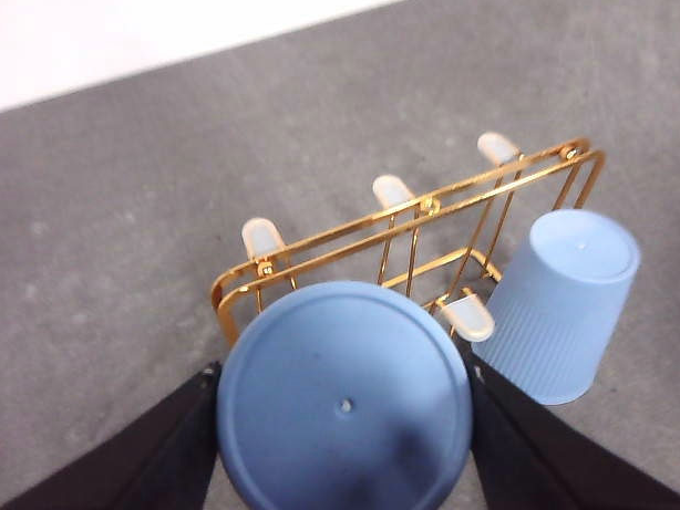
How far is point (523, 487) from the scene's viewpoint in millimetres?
88

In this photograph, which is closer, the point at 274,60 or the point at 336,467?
the point at 336,467

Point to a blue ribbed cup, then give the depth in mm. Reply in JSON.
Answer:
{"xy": [344, 414], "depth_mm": 108}

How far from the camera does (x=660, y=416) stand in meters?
0.366

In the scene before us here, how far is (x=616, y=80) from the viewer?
0.605 meters

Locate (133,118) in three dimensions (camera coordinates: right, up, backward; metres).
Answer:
(-0.228, 0.151, -0.559)

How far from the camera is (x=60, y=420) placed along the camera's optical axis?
36.3 centimetres

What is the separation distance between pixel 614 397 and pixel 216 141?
1.434 ft

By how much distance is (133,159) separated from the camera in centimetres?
52.0

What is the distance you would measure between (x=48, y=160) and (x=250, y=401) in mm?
514

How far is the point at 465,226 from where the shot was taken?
47.1 centimetres

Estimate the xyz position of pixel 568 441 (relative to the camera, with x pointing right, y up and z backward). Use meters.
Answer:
(0.038, -0.031, -0.083)

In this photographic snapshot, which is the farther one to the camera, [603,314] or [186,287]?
[186,287]

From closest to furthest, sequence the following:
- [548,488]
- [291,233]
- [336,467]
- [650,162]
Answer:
[548,488] → [336,467] → [291,233] → [650,162]

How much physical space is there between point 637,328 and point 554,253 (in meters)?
0.197

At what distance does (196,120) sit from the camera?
558 mm

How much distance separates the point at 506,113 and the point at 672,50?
272mm

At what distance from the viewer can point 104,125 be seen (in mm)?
553
